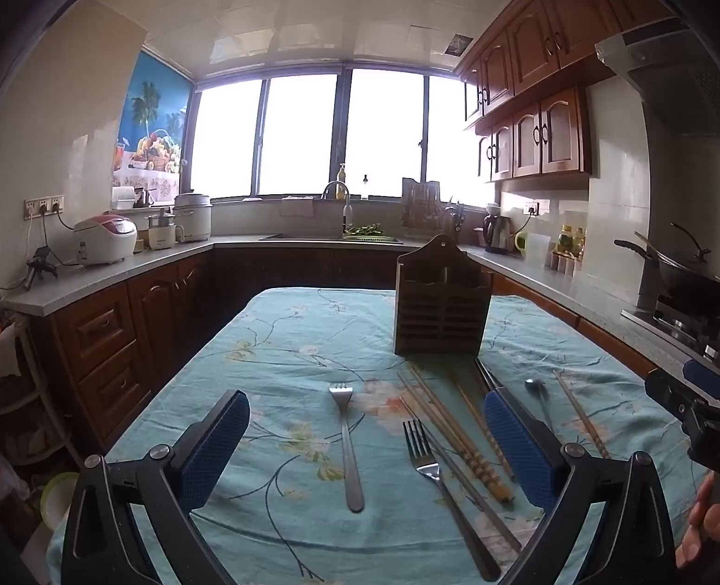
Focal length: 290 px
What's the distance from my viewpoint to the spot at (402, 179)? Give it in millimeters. around 1890 mm
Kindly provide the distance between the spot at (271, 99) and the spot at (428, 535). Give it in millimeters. around 2635 mm
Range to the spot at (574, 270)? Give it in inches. around 39 in
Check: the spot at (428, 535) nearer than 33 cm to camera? yes
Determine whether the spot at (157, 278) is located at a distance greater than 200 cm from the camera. no
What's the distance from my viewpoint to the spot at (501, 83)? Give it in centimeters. around 116 cm
